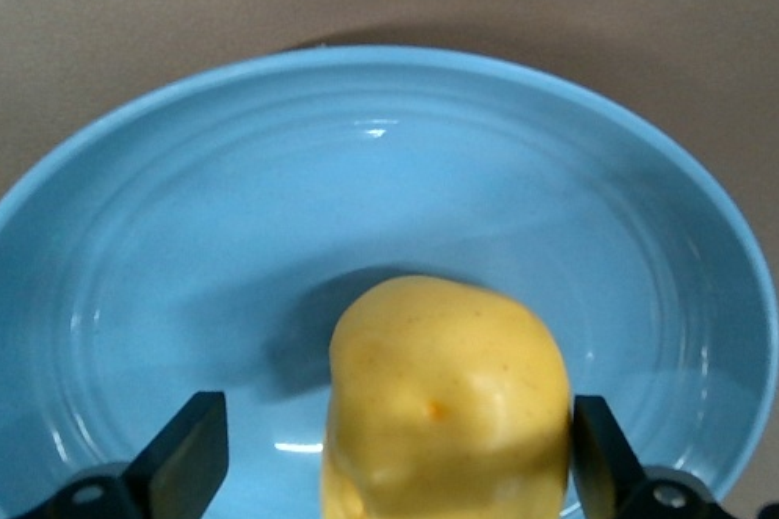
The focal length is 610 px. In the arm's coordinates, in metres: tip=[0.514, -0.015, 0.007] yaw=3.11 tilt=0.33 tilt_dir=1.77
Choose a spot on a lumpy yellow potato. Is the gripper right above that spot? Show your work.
Lumpy yellow potato: pixel (447, 446)
Going straight down, the gripper lands at: (404, 380)
Error right in the image ≈ 0.007 m
Error up in the image ≈ 0.024 m (measured in the arm's xy plane; from this camera angle, the point appears below the landing spot)
Image right, in the arm's axes = (cos(yaw), sin(yaw)) = (cos(3.11), sin(3.11)) = (-1.000, 0.032)
Image up, in the arm's axes = (-sin(yaw), cos(yaw)) = (-0.032, -1.000)
Move = error right × image right + error up × image up = 0.007 × (-1.000, 0.032) + 0.024 × (-0.032, -1.000) = (-0.008, -0.024) m
Target = tip + move = (0.514, -0.015) + (-0.008, -0.024) = (0.506, -0.039) m
Length of the move = √((-0.008)² + (-0.024)²) = 0.025 m
Lined up (within 0.02 m)? 0.025 ≥ 0.02, so no
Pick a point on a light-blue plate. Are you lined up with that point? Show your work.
Light-blue plate: pixel (185, 250)
Going straight down, the gripper lands at: (404, 380)
Error right in the image ≈ -0.051 m
Error up in the image ≈ 0.050 m
Image right, in the arm's axes = (cos(yaw), sin(yaw)) = (cos(3.11), sin(3.11)) = (-1.000, 0.032)
Image up, in the arm's axes = (-sin(yaw), cos(yaw)) = (-0.032, -1.000)
Move = error right × image right + error up × image up = -0.051 × (-1.000, 0.032) + 0.050 × (-0.032, -1.000) = (0.049, -0.052) m
Target = tip + move = (0.514, -0.015) + (0.049, -0.052) = (0.563, -0.067) m
Length of the move = √(0.049² + (-0.052)²) = 0.071 m
Lined up (within 0.02 m)? 0.071 ≥ 0.02, so no
